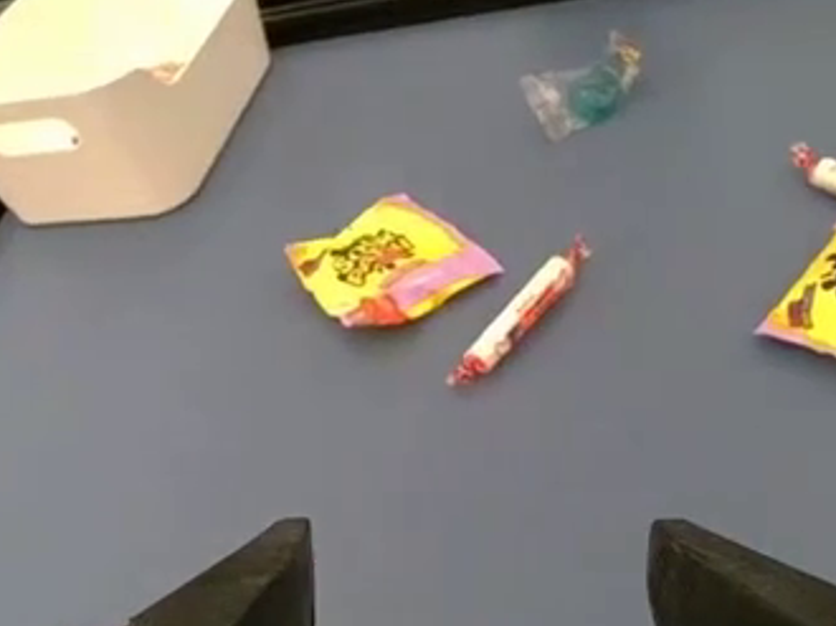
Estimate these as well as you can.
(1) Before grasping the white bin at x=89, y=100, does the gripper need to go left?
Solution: Yes.
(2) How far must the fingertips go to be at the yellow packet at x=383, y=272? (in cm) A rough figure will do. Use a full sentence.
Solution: Measured from the fingertips, the yellow packet at x=383, y=272 is 27 cm away.
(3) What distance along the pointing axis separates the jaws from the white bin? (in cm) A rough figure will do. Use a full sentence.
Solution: In the pointing direction, the distance still to close between the jaws and the white bin is 34 cm.
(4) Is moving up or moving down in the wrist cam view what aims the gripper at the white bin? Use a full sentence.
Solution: To point right at the white bin, the image-frame shift for the gripper is up.
